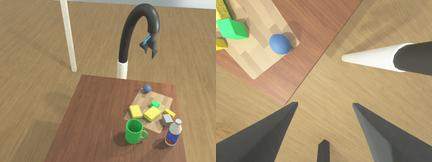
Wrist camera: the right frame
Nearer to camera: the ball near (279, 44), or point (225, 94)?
Between point (225, 94) and the ball near (279, 44), the nearer to the camera turns out to be the ball near (279, 44).
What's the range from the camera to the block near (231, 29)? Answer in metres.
In camera coordinates, the block near (231, 29) has a depth of 0.225 m.
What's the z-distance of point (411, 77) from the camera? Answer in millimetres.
The z-distance from the camera to point (411, 77) is 1141 mm.
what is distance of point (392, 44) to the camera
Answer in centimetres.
The distance from the camera to point (392, 44) is 102.8 cm.
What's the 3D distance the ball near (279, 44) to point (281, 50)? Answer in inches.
The 3D distance between the ball near (279, 44) and point (281, 50) comes to 0.6 in.
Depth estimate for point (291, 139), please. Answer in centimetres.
The camera is separated from point (291, 139) by 156.4 cm.
